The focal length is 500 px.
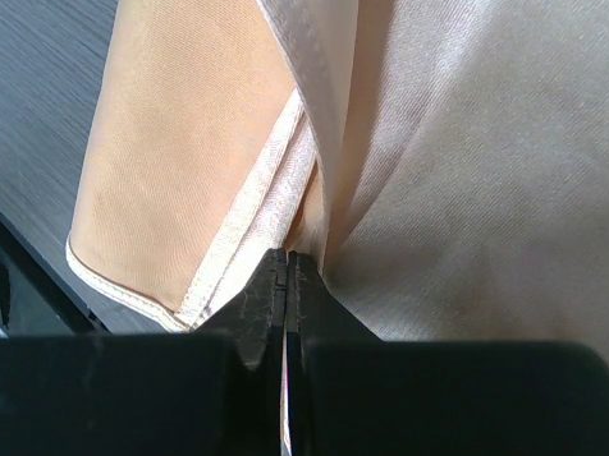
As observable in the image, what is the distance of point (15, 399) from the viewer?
0.033m

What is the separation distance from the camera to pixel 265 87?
13.1 centimetres

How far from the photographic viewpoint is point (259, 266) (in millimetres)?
129

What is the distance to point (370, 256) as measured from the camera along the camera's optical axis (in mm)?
132

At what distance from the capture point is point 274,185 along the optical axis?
14.2 cm

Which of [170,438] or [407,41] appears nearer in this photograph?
[170,438]

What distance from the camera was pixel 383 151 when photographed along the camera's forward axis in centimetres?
11.9

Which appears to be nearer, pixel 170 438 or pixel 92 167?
pixel 170 438

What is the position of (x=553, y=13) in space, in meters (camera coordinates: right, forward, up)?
(0.044, 0.086, 0.038)

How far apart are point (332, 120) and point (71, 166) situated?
0.517 ft

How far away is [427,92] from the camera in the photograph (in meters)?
0.107

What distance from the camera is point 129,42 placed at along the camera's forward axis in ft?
0.471

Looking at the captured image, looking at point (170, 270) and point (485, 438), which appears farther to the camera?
point (170, 270)

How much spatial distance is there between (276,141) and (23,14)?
144 mm

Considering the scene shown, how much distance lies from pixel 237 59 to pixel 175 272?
0.082 m

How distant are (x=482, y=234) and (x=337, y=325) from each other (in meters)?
0.043

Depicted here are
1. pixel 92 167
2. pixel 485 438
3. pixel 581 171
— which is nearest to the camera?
pixel 485 438

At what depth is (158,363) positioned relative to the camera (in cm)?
3.4

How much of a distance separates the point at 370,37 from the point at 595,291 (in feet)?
0.233

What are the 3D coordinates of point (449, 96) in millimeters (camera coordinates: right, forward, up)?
(30, 104, 28)

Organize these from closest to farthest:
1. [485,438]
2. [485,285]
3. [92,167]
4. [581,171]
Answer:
[485,438] < [581,171] < [485,285] < [92,167]

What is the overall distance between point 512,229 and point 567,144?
0.021 metres

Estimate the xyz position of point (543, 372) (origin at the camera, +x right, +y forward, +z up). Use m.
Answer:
(0.016, 0.034, -0.010)
